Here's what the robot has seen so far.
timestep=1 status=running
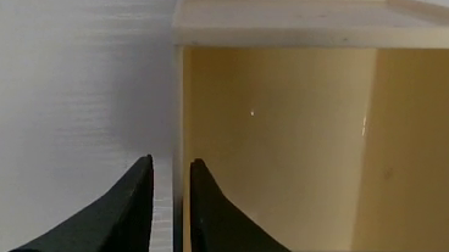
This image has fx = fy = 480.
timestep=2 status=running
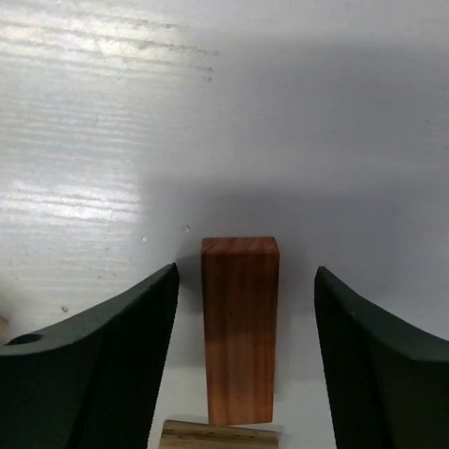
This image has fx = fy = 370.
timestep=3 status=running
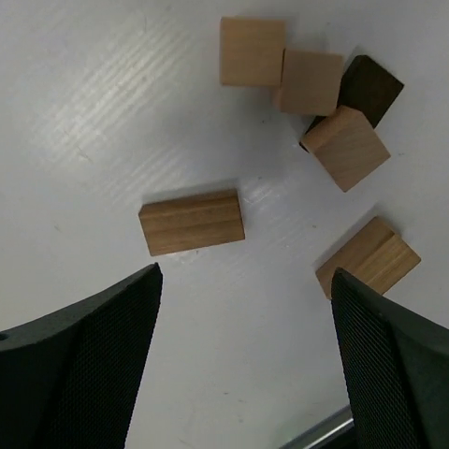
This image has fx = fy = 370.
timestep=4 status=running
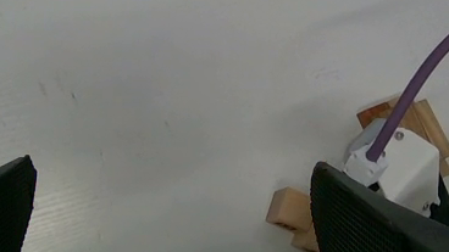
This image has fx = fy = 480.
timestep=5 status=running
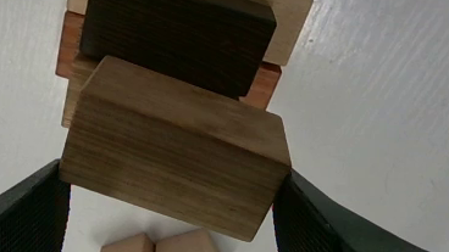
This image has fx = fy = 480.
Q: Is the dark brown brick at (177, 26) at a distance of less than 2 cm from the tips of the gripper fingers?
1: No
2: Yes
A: 1
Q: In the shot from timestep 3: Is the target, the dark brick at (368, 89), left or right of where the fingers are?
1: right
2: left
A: 1
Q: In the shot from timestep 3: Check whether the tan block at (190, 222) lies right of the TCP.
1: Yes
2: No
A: 2
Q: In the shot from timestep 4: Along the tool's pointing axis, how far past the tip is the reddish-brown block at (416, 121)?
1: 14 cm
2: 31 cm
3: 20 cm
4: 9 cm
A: 3
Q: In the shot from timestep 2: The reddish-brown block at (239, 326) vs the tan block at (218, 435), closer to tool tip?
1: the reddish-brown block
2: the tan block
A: 1
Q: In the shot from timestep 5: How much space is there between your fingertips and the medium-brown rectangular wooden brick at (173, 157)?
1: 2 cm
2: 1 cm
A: 1
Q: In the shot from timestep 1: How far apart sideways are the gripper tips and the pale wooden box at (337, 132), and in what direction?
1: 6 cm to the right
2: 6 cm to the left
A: 1
